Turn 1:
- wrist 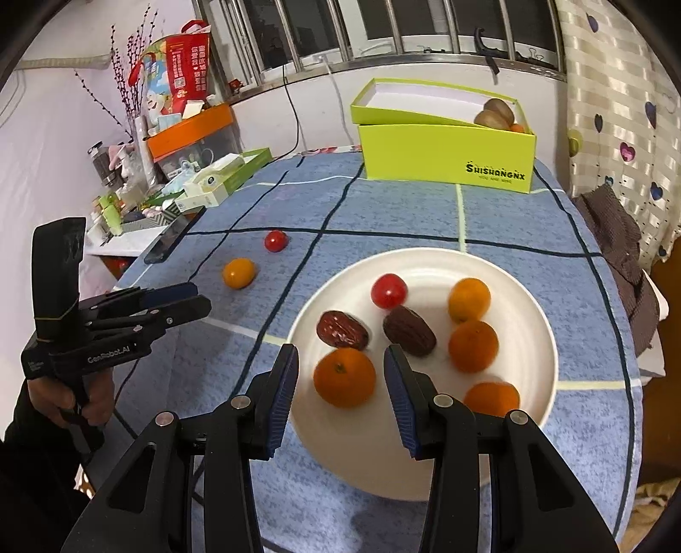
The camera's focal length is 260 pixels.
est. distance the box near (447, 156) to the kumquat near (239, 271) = 321 millimetres
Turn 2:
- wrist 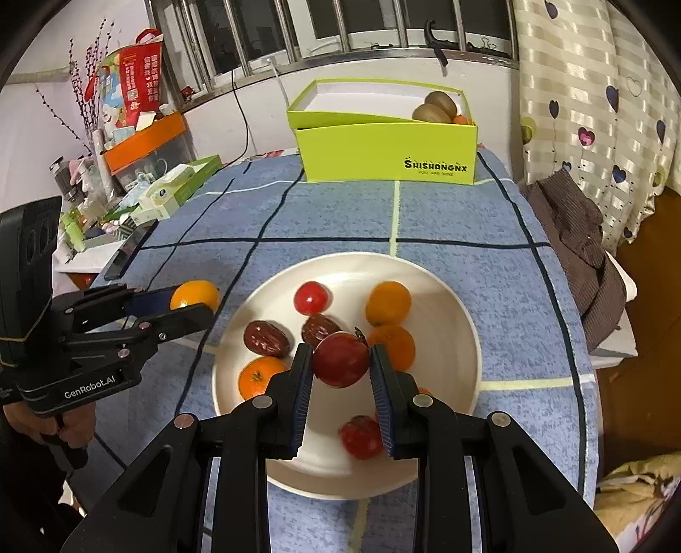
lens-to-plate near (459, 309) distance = 175 millimetres
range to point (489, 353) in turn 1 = 141 millimetres
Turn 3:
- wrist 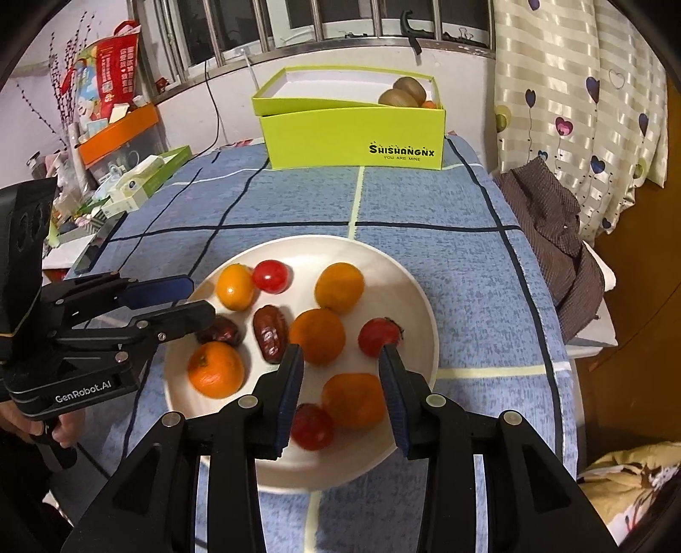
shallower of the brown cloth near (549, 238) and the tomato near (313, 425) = the tomato
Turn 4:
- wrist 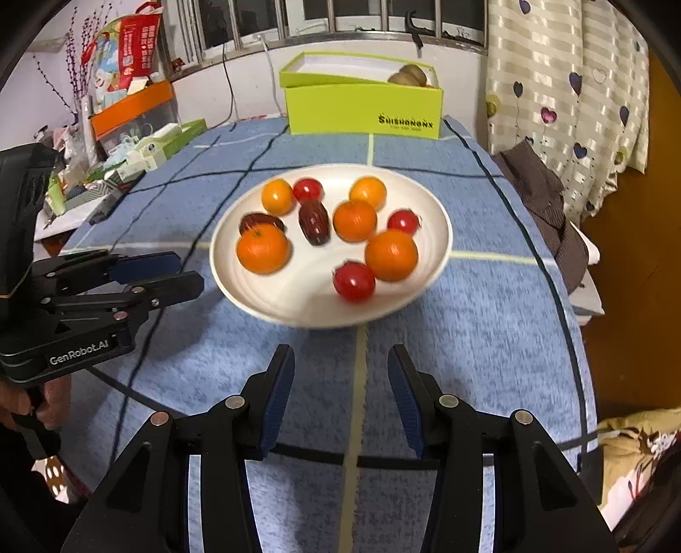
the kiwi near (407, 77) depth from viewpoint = 327 millimetres
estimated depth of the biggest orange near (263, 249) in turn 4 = 178 millimetres
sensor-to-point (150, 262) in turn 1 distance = 392 millimetres
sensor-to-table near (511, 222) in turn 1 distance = 263 millimetres
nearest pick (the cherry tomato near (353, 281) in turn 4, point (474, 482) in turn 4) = point (474, 482) in turn 4
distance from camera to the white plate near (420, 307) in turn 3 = 168 millimetres
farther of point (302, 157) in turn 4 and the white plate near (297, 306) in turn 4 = point (302, 157) in turn 4
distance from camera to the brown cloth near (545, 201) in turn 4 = 495 millimetres
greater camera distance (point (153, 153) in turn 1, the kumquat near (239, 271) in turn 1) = point (153, 153) in turn 1
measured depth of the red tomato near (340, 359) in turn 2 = 108 millimetres
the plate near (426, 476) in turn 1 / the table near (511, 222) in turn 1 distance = 287 millimetres
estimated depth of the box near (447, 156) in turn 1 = 324 millimetres
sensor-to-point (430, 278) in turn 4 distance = 153 millimetres
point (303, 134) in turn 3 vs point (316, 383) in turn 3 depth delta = 171 millimetres
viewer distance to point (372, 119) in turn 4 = 378 millimetres
